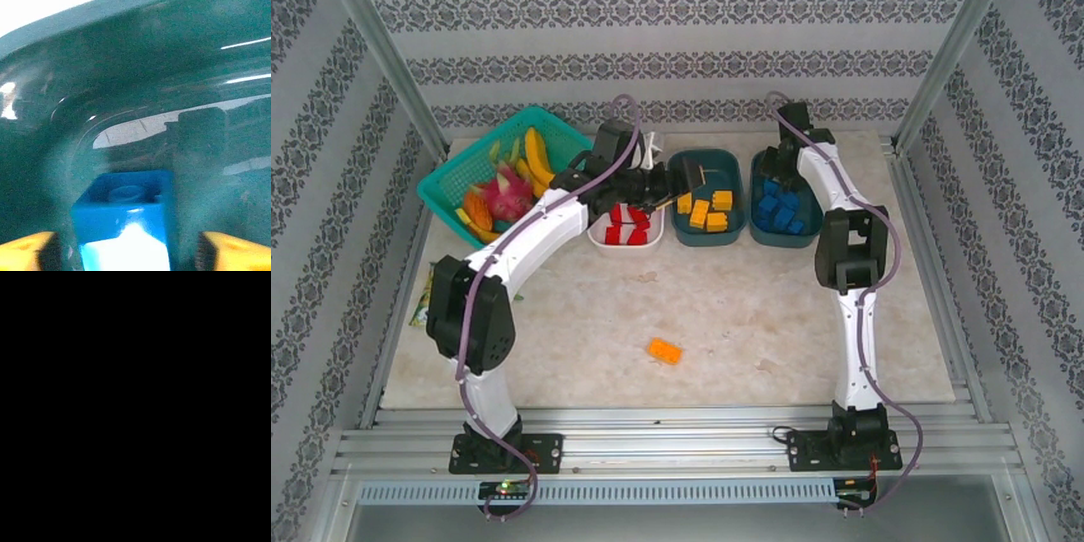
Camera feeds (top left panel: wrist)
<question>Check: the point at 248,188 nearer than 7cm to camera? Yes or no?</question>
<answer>No</answer>
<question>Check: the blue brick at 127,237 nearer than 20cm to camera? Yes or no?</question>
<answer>Yes</answer>
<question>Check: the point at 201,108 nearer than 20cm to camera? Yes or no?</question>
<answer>Yes</answer>
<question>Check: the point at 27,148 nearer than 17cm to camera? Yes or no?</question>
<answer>Yes</answer>
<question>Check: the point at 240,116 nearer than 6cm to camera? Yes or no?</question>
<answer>No</answer>
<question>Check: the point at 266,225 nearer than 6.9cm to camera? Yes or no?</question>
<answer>No</answer>
